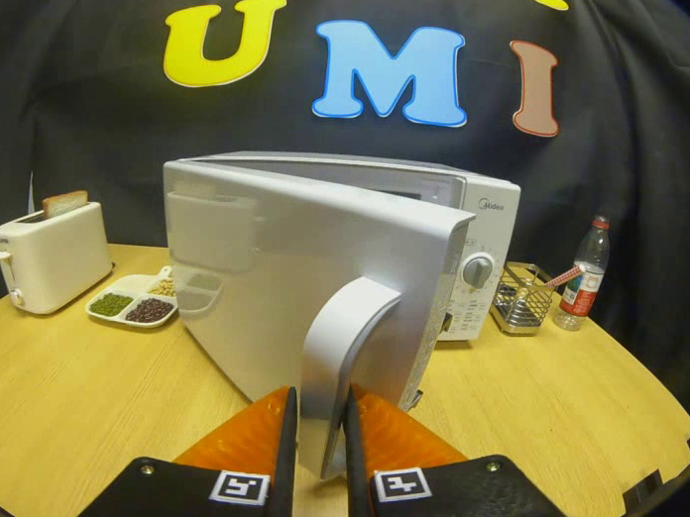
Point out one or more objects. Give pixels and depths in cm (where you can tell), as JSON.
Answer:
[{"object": "door handle", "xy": [346, 358], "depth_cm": 11.2}, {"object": "food tray", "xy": [135, 302], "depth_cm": 42.1}, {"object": "desk", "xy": [54, 407]}]

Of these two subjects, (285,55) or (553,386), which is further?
(285,55)

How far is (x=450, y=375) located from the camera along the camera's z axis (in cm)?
34.6

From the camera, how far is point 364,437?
0.316ft

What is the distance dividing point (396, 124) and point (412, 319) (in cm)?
65.7

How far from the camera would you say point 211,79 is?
1.969 ft

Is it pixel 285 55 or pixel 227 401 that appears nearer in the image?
pixel 227 401

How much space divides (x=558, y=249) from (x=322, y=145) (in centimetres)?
65.8

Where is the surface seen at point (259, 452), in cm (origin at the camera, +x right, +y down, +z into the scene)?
(-2.6, 7.1, 8.4)

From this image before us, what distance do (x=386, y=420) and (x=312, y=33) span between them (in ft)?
2.683

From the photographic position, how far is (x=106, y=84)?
0.550 m

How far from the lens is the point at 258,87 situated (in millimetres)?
621

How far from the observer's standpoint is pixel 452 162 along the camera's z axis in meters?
0.684

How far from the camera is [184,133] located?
0.642m

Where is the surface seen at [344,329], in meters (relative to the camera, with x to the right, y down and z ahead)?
(0.000, 0.029, 0.115)

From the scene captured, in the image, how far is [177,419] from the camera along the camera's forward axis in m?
0.240

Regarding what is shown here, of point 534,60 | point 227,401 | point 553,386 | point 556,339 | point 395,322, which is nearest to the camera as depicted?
point 395,322

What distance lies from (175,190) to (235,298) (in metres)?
0.143
